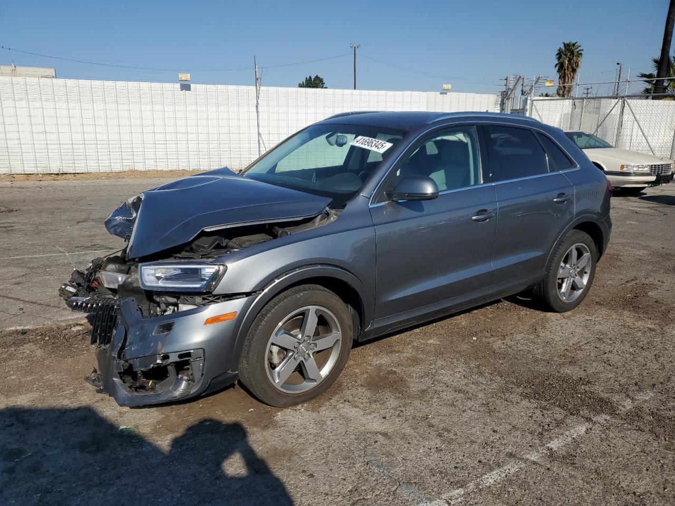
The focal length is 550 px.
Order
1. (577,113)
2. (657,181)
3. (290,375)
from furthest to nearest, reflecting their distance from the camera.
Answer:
(577,113) > (657,181) > (290,375)

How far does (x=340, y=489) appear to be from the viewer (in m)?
2.77

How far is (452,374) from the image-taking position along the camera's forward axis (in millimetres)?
4039

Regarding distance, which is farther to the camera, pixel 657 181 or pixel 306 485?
pixel 657 181

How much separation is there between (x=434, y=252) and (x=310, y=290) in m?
1.07

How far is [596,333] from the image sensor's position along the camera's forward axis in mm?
4828

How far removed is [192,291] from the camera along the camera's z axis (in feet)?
10.1

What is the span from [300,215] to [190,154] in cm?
1651

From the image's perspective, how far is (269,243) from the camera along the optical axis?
329 cm

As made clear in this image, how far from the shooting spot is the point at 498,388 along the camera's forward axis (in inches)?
150

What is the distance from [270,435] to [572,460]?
170 cm

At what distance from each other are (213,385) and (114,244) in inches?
207

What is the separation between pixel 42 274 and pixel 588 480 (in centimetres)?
578

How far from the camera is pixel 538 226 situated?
4.72 metres

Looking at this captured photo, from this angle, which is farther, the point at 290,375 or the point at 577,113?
the point at 577,113

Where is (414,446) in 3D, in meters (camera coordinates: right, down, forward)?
(0.44, 1.10, 3.13)

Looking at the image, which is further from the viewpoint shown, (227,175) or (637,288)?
(637,288)

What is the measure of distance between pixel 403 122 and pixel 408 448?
2.42 m

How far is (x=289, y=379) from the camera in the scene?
363cm

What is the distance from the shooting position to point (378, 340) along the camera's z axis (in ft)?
15.3

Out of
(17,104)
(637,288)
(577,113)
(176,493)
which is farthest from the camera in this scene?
(577,113)

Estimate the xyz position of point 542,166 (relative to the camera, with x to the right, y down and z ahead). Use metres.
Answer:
(1.82, -0.77, 4.89)

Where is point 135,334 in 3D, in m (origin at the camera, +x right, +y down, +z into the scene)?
(-1.13, 0.46, 3.07)
